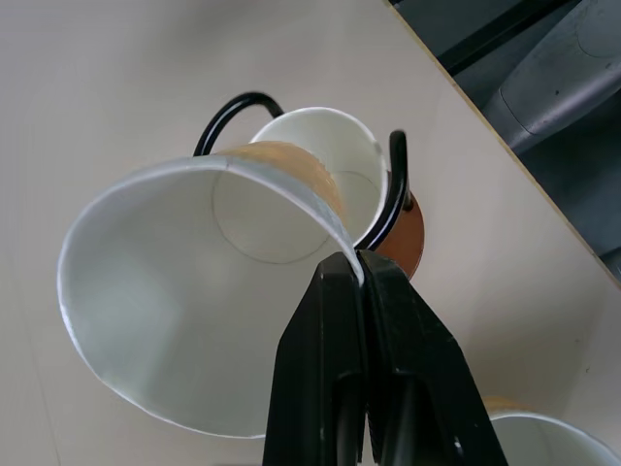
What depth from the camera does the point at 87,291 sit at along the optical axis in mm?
92

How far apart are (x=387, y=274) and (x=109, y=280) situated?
2.81 inches

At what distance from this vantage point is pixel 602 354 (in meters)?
0.22

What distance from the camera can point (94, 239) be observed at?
0.287 ft

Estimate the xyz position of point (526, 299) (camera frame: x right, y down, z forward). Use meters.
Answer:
(0.131, 0.040, 0.231)

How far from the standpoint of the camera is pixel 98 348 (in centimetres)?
9.4

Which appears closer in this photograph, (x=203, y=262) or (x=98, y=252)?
(x=98, y=252)

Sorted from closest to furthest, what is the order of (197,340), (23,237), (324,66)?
(197,340) → (324,66) → (23,237)

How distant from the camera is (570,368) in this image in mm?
219

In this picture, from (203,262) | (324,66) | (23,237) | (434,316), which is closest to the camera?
(434,316)

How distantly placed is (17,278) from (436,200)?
1.180 feet

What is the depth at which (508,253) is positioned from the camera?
23.7 cm

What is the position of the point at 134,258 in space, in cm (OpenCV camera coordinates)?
(-5.0, 0.7, 10.7)

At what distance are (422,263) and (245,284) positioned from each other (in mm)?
137

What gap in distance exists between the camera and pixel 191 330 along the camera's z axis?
0.12 m

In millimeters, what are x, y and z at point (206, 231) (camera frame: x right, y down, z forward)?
(-41, -1, 150)

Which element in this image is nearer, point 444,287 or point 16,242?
point 444,287

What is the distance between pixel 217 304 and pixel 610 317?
223 mm

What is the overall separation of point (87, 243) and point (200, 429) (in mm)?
55

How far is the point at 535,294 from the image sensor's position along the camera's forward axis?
0.23 m

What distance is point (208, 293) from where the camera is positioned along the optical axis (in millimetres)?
140

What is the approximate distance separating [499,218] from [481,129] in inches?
2.45
